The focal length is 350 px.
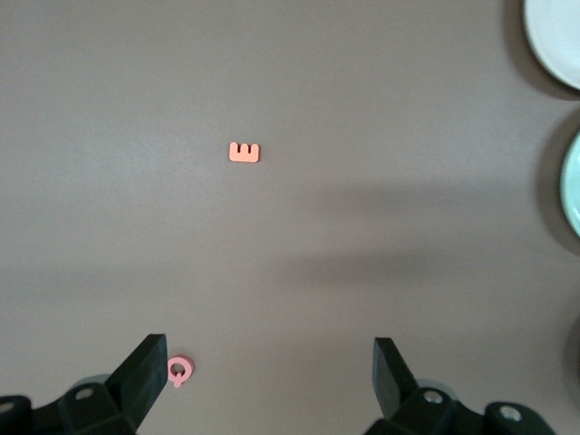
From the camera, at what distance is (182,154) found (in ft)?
1.292

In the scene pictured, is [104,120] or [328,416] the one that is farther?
[328,416]

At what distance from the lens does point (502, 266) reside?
422 mm

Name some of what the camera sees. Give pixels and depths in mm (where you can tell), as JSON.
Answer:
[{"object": "pink ring-shaped letter", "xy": [180, 372]}, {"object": "orange letter", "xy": [246, 152], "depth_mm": 389}]

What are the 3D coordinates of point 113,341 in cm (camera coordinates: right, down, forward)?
(-21.4, 14.4, 41.7)

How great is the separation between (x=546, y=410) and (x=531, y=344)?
3.60 inches

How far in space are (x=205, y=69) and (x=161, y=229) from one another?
0.186m

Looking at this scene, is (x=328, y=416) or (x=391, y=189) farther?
(x=328, y=416)

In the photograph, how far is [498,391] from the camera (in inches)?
17.39

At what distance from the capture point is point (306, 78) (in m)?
0.388

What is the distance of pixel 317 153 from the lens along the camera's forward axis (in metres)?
0.398

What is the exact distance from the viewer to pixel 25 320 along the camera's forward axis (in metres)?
0.411

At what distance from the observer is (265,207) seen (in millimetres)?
404

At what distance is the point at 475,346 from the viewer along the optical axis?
17.06 inches

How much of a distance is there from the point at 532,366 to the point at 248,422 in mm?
364

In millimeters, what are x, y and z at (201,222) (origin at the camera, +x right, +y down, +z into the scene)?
(-105, 1, 404)

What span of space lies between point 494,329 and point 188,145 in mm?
429
